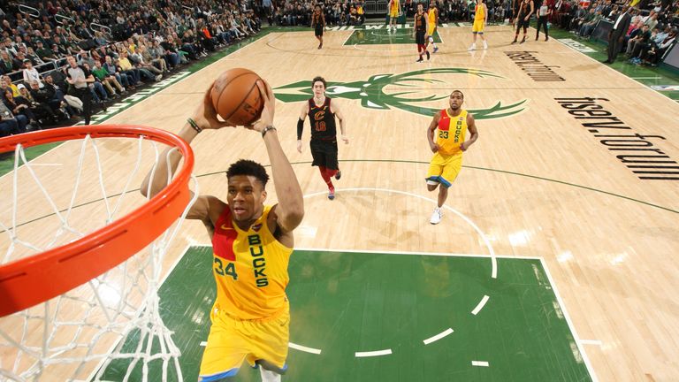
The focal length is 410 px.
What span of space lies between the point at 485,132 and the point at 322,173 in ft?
13.0

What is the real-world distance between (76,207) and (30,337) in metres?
2.56

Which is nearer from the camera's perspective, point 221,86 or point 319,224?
point 221,86

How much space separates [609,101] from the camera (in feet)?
30.7

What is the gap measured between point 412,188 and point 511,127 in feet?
11.1

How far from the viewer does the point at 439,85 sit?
36.0ft

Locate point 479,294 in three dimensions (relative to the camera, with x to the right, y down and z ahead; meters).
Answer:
(1.39, 1.02, 4.09)

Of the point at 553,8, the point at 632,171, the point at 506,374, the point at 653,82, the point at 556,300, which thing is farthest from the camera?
the point at 553,8

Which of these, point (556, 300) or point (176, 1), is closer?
point (556, 300)

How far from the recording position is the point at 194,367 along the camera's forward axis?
340cm

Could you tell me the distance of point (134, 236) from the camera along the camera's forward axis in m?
1.56

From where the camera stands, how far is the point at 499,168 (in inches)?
262

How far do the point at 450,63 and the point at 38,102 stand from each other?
1106 centimetres

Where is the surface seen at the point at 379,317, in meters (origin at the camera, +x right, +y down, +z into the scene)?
(0.37, 1.18, 3.85)

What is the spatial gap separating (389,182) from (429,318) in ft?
9.17

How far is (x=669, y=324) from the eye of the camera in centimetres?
374

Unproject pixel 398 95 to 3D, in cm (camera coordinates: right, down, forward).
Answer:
(147, -240, 1034)

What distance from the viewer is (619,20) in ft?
38.6

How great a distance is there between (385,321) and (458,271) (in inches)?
43.5

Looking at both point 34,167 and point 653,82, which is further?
point 653,82

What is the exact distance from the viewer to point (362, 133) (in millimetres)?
8203

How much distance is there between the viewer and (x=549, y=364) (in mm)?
3346

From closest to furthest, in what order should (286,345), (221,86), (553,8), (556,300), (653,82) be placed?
(221,86) < (286,345) < (556,300) < (653,82) < (553,8)
